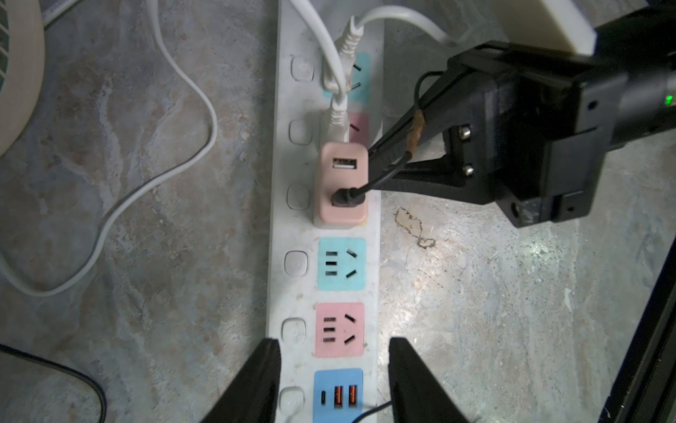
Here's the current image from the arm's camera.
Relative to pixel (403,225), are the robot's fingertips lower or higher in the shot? lower
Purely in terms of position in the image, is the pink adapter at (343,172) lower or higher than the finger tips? higher
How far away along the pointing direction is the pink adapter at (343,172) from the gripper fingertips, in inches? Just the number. 2.1
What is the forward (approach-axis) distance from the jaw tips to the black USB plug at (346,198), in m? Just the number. 0.042
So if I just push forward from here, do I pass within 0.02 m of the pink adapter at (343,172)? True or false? false
